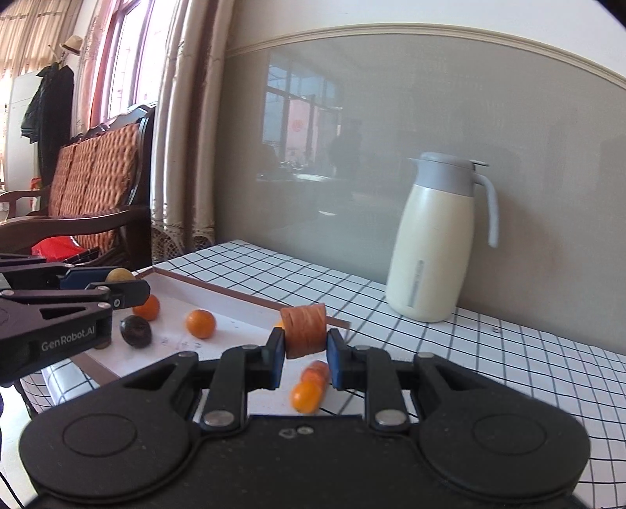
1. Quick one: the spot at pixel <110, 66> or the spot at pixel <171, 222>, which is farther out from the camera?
the spot at pixel <110, 66>
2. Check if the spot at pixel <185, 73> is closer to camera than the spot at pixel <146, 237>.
yes
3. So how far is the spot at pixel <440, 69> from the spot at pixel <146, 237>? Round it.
35 inches
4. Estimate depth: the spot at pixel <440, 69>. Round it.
17 inches
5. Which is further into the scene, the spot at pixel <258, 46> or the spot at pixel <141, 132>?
the spot at pixel <141, 132>
